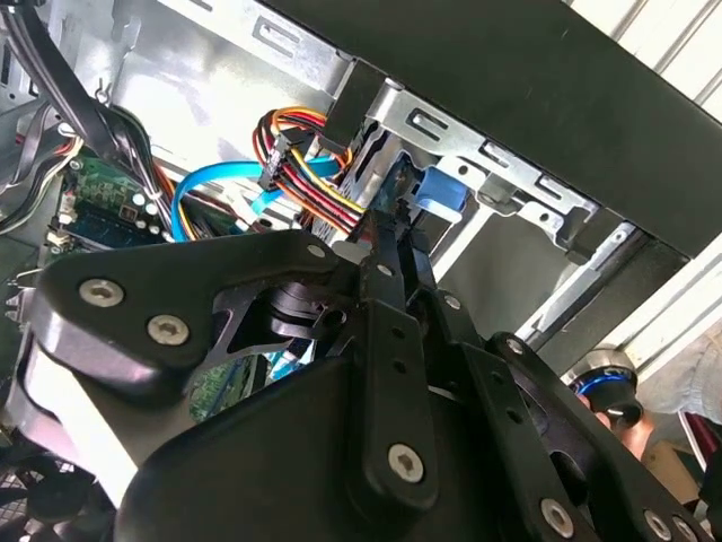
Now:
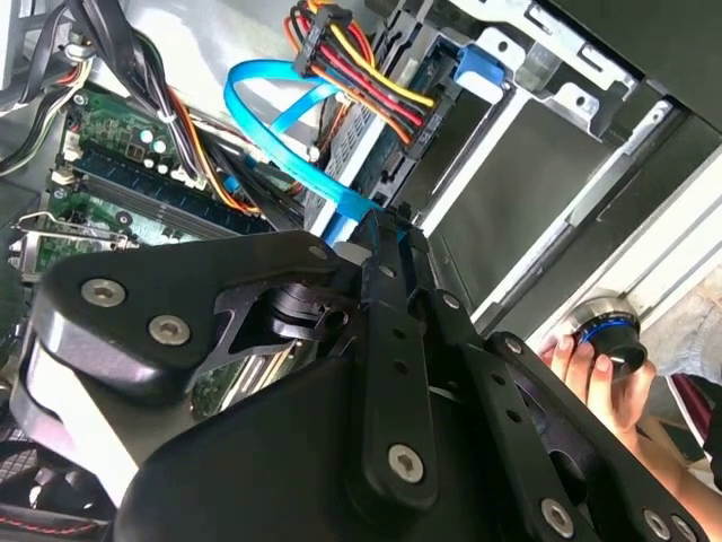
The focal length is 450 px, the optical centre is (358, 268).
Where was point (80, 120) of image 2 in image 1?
[75, 184]
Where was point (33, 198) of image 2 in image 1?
[31, 253]
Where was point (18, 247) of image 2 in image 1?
[15, 302]
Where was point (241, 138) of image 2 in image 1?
[226, 209]
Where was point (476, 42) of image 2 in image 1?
[436, 166]
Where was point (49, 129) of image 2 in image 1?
[46, 191]
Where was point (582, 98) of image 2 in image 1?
[546, 215]
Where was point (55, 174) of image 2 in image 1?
[51, 234]
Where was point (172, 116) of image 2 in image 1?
[157, 193]
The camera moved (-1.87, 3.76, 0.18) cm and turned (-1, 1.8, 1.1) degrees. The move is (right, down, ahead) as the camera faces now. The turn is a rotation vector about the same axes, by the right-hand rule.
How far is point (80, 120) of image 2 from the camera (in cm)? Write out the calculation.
In image 1: (75, 184)
Lens distortion: small
With the camera's turn undone = (75, 184) rotated by (1, -1.8, -1.1) degrees = (52, 180)
Parallax in y = 180 - 120 = 60 px
Pixels from centre = 180 - 268 = -88 px
Depth = (focal length · move down - pixels from centre · move ahead) / parallax = (450 · 3.76 - (-88) · 0.18) / 60 = (1692 - (-15.84)) / 60 = 1707.84 / 60 = 28.5 cm
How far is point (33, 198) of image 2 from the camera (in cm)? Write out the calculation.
In image 1: (31, 253)
Lens distortion: small
With the camera's turn undone = (31, 253) rotated by (1, -1.8, -1.1) degrees = (8, 251)
Parallax in y = 251 - 198 = 53 px
Pixels from centre = 251 - 268 = -17 px
Depth = (focal length · move down - pixels from centre · move ahead) / parallax = (450 · 3.76 - (-17) · 0.18) / 53 = (1692 - (-3.06)) / 53 = 1695.06 / 53 = 32.0 cm
